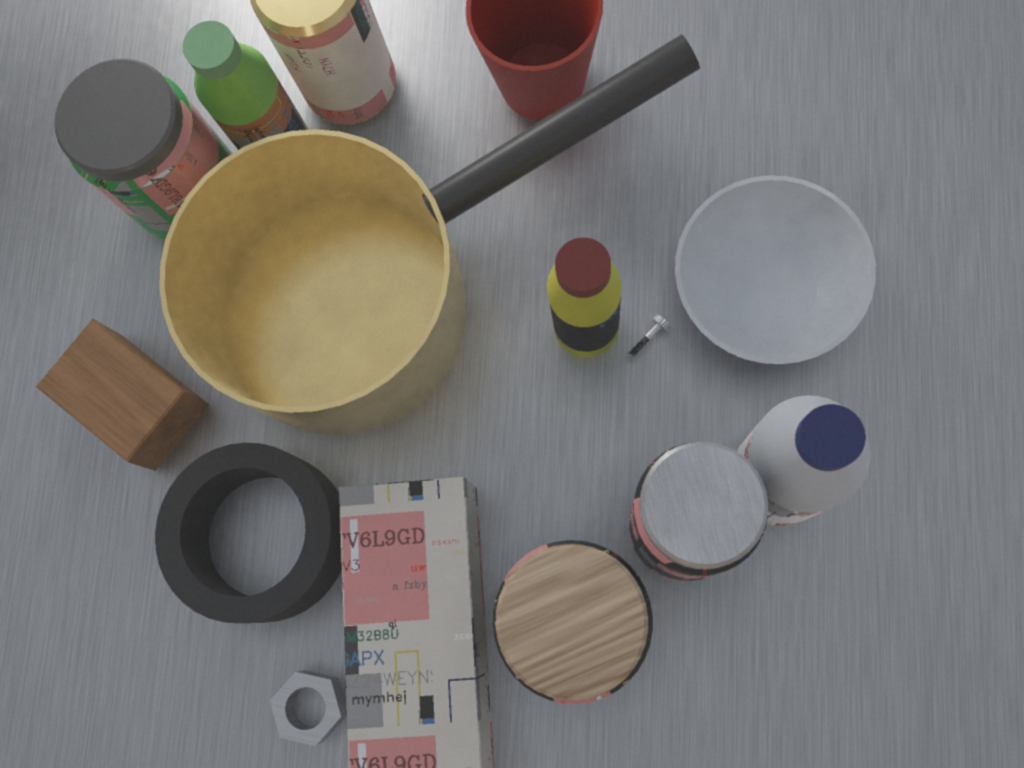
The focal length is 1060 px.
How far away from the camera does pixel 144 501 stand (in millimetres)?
688

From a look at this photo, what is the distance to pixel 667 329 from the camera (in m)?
0.67

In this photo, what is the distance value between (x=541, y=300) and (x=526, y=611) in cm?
22.9

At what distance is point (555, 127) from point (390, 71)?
0.550 feet

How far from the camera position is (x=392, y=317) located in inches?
27.37

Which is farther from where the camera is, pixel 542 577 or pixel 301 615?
pixel 301 615

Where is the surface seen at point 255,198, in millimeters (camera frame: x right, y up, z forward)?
(-164, 118, 679)

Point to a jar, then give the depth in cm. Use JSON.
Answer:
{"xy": [572, 622], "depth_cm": 53.7}

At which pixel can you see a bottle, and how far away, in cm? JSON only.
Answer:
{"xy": [238, 86], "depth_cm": 62.4}

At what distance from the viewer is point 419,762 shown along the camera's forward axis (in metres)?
0.58

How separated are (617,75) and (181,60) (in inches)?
13.25

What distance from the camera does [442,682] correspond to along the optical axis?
1.920 ft

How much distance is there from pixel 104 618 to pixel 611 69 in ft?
1.61

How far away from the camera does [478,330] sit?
2.273ft

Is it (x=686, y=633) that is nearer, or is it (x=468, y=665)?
(x=468, y=665)

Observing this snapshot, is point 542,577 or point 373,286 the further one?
point 373,286

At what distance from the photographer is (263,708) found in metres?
0.65

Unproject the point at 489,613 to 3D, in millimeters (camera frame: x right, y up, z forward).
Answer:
(-14, -141, 654)

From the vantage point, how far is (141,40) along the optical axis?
0.76m
